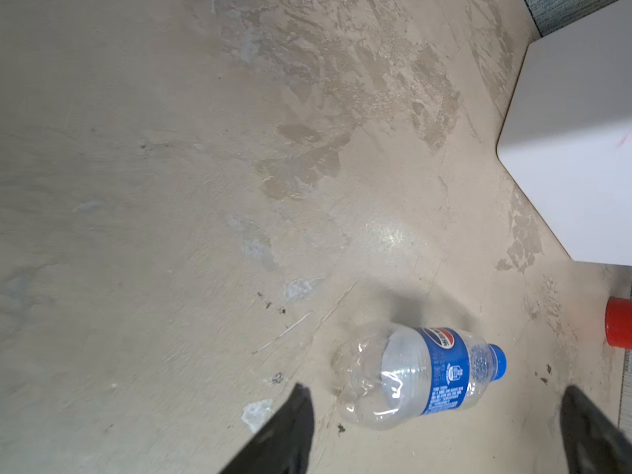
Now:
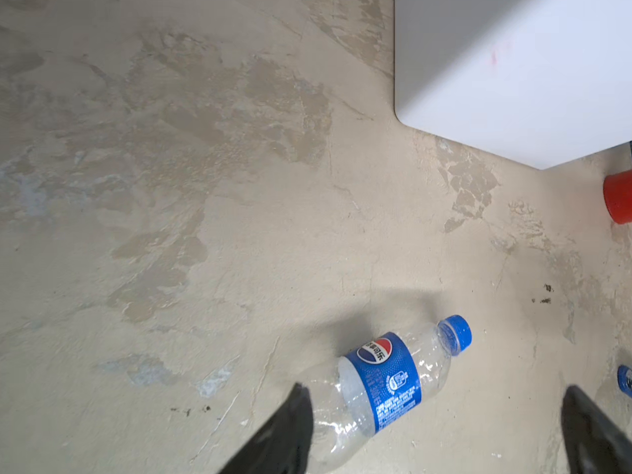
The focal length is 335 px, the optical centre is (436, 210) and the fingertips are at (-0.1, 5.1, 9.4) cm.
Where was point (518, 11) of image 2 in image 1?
out of view
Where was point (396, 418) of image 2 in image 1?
[438, 410]
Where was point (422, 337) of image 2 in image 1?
[474, 347]
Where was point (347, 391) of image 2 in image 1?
[416, 358]
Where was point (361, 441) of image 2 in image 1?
[407, 415]
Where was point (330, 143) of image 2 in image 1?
[448, 140]
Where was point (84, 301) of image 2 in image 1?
[242, 152]
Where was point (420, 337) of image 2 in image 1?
[473, 346]
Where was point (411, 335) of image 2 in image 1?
[468, 339]
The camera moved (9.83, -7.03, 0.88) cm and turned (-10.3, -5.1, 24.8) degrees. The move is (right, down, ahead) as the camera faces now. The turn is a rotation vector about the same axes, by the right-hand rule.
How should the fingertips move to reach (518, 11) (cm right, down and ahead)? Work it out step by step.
Match in image 1: out of view, so can't triangulate
Depth by eye ~ 22.4 cm
Right of the camera ~ 5.5 cm
Down from the camera ~ -12.5 cm
Offset = (right, down, depth) - fingertips = (5.5, -12.5, 22.4) - (-0.1, 5.1, 9.4) = (5.6, -17.6, 13.0) cm
Would closing now pinch that exact spot? no
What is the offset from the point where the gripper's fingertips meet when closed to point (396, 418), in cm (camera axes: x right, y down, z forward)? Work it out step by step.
Match in image 1: (438, 410)
Lens distortion: small
Without the rotation = (438, 410) rotated by (10.3, 5.1, -24.8) degrees = (532, 316)
Parallax in x = 532 - 396 = 136 px
Pixels from centre = 532 - 436 = 96 px
Depth = (focal length * move right - pixels from centre * move ahead) / parallax = (335 * 9.83 - 96 * 0.88) / 136 = (3293.05 - 84.48) / 136 = 3208.57 / 136 = 23.6 cm
Right of the camera ~ -2.8 cm
Down from the camera ~ 13.8 cm
Offset = (right, down, depth) - fingertips = (-2.8, 13.8, 23.6) - (-0.1, 5.1, 9.4) = (-2.7, 8.7, 14.2) cm
Would closing now pinch that exact spot? no
